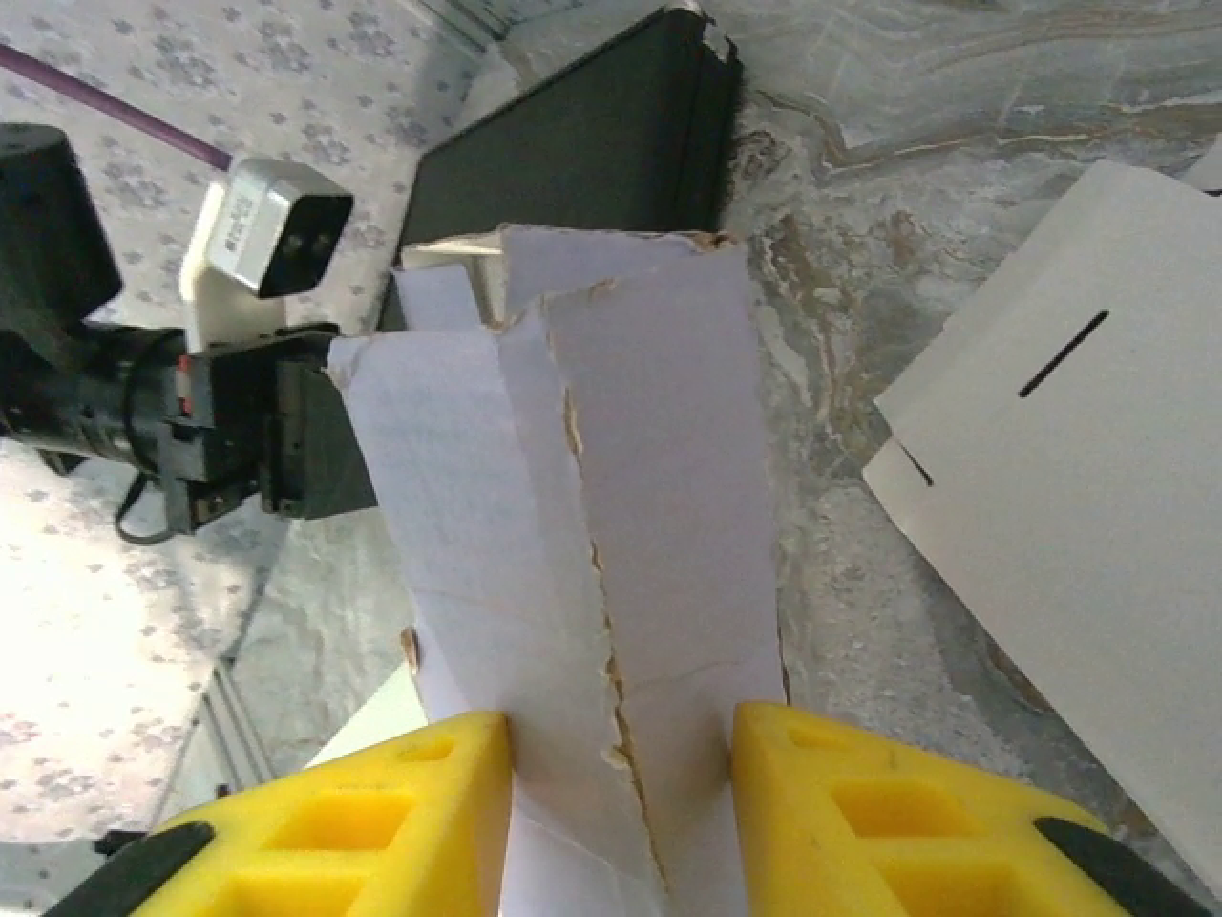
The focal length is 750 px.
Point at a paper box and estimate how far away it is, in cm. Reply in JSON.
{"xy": [558, 425], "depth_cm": 7.3}
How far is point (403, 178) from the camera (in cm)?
78.3
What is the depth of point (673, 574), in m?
0.084
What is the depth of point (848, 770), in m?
0.072
